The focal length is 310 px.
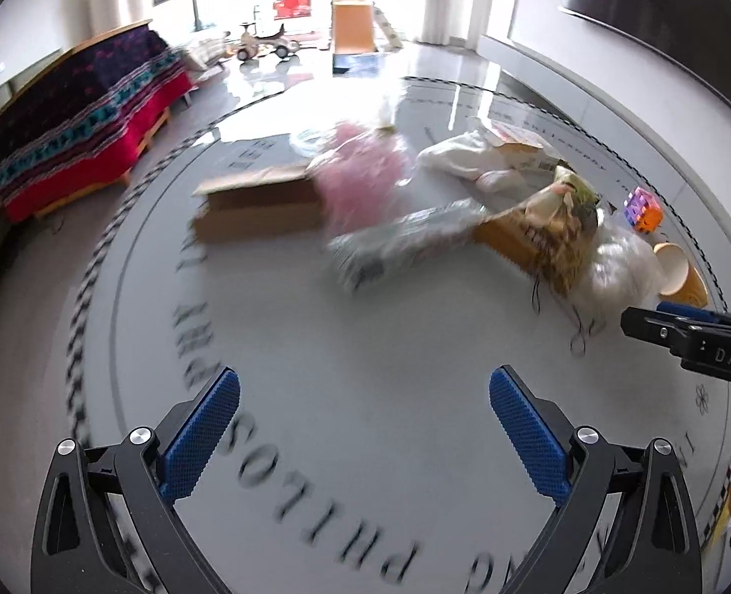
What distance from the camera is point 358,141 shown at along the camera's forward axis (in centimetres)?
20.4

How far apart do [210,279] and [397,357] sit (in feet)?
0.454

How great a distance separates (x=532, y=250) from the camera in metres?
0.188

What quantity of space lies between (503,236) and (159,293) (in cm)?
25.0

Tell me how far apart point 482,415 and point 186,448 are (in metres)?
0.148

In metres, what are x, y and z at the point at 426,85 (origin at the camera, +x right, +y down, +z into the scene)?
(0.106, -0.364, 0.435)

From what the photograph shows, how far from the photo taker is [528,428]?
0.079 m

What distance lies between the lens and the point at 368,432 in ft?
0.496

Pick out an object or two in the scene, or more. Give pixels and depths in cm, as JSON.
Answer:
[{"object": "crumpled pink plastic bag", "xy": [365, 167], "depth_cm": 19.7}, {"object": "flat brown cardboard box", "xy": [260, 207], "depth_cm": 20.2}]

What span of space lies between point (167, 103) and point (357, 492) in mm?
1793

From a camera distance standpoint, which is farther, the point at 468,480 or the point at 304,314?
the point at 304,314

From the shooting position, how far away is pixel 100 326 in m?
0.171

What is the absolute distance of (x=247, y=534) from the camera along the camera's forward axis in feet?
0.375

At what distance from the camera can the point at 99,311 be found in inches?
7.00

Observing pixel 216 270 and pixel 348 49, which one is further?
pixel 348 49

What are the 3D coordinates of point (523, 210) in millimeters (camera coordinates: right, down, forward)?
(112, -61, 194)

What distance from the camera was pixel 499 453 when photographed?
144 millimetres

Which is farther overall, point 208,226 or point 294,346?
point 208,226
